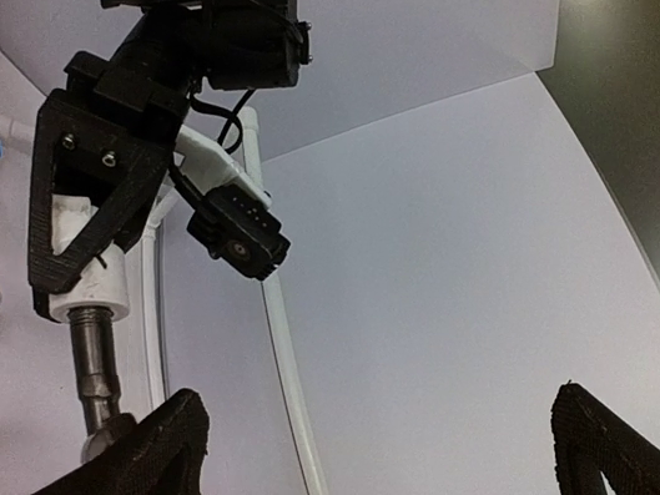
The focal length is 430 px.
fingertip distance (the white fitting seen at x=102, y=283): 12.9 cm
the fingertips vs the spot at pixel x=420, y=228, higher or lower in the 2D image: lower
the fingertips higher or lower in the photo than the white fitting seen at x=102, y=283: lower
